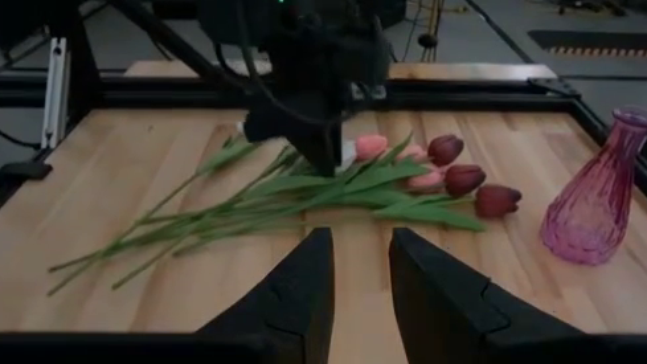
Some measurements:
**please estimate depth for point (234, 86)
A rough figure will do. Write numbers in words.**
Six hundred twenty-three millimetres.

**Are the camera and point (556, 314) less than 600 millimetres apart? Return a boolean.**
True

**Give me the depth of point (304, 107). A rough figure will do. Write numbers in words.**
Three hundred forty-nine millimetres.

